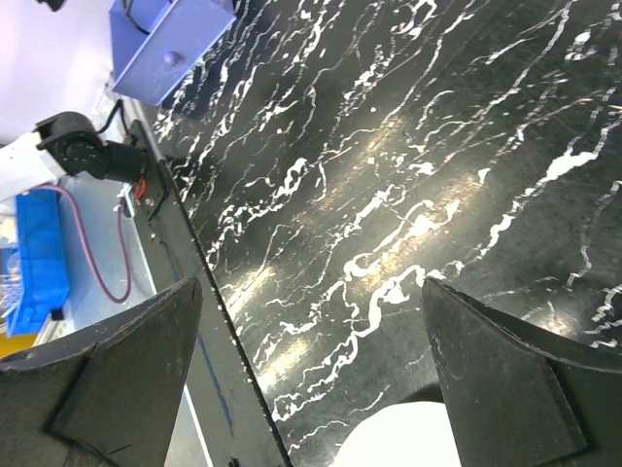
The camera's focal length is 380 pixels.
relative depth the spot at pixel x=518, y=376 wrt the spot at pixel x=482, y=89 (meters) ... -0.21
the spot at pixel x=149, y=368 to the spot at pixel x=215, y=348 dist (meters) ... 0.40
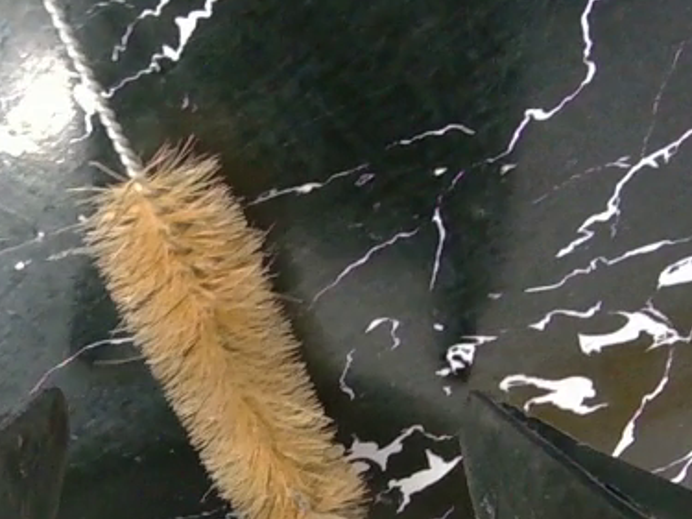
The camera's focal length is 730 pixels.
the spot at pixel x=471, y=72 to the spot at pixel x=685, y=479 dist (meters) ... 0.12
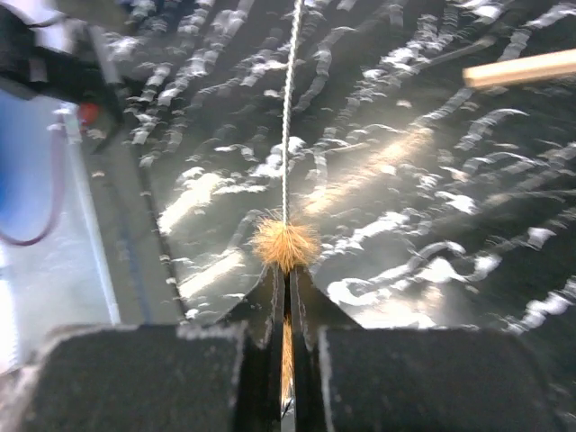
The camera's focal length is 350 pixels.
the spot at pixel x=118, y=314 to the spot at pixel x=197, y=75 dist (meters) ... 0.31
